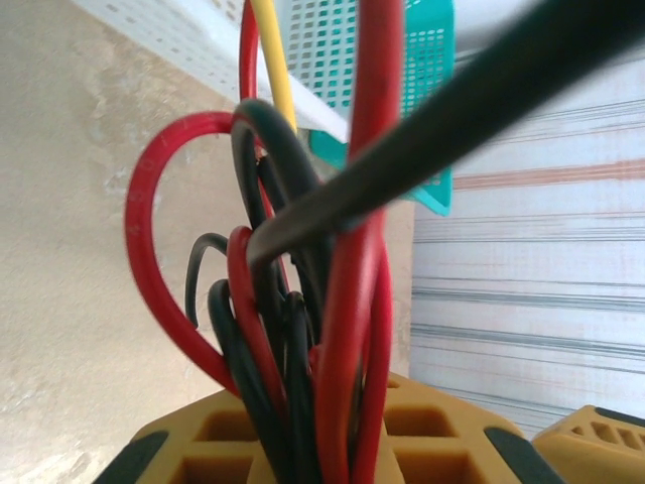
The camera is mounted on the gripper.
Has pixel (x=125, y=117) got more than 0.35 meters of space between it and the camera?
A) Yes
B) No
B)

is pixel (x=627, y=122) behind pixel (x=86, y=314) depth-wise
A) Yes
B) No
A)

Give the depth of pixel (x=602, y=191) relative to the camera.
A) 0.673 meters
B) 2.285 meters
C) 1.240 meters
A)

Estimate how far from the lens pixel (x=26, y=267) is.
A) 0.108 meters
B) 0.204 meters
B)

I need the actual distance from pixel (x=622, y=194) to pixel (x=26, y=267), not the on-screen one.
A) 0.813 meters
B) 0.430 meters
C) 2.915 meters
D) 1.540 meters
A)

